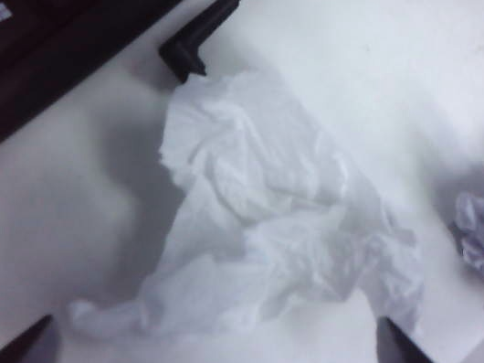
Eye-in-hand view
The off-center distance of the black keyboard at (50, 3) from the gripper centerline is 5.6 centimetres to the left.
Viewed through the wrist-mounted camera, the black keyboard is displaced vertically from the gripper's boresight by 5.7 centimetres up.
